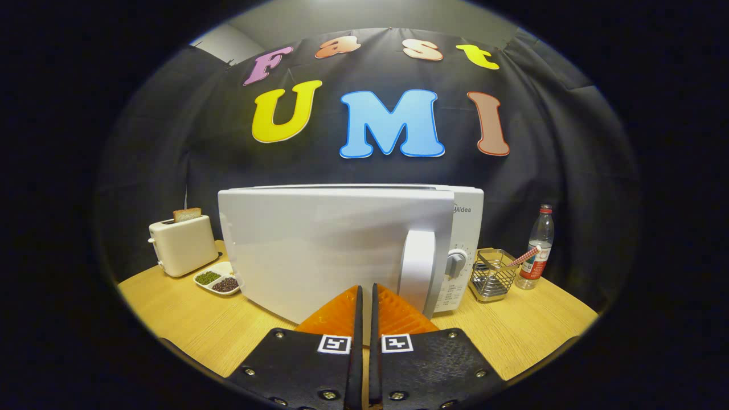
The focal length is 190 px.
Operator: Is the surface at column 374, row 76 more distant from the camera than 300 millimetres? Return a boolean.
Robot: True
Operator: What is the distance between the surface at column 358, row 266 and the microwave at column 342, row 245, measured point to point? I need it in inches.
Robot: 1.0
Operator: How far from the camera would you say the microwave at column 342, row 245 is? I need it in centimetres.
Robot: 14.5
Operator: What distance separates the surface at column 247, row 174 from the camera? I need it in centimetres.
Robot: 58.4
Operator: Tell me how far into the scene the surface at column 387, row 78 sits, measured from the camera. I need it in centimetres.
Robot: 50.1
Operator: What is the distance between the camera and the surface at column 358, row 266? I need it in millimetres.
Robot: 145
